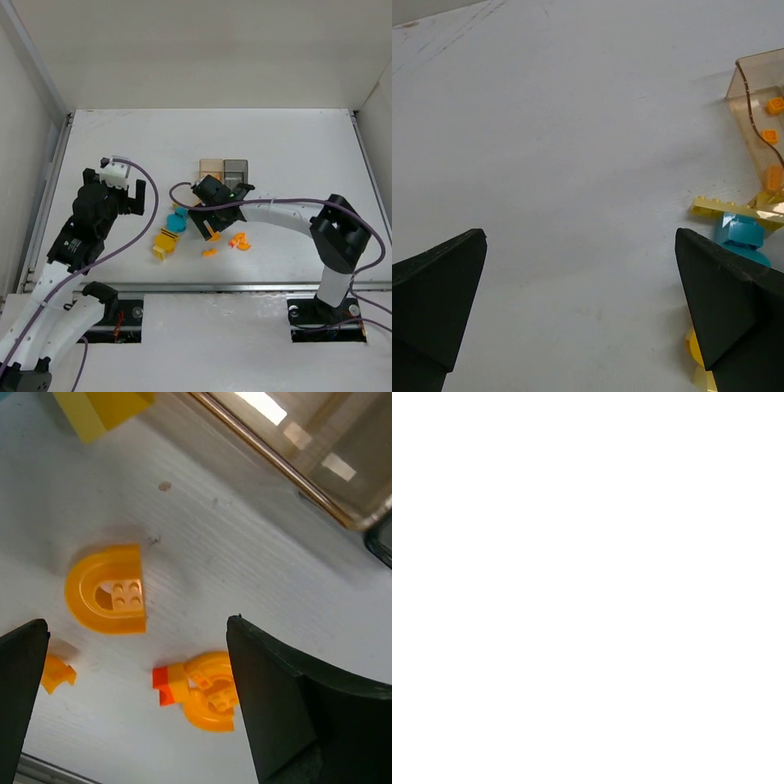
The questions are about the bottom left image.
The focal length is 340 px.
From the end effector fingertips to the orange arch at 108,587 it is 33 mm.
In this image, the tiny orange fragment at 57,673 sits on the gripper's left.
